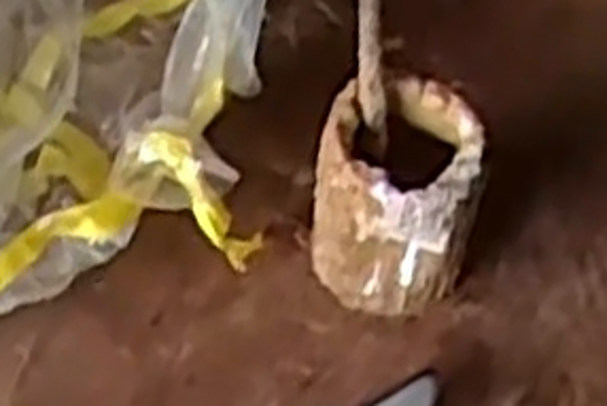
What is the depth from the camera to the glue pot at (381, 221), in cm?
62.9
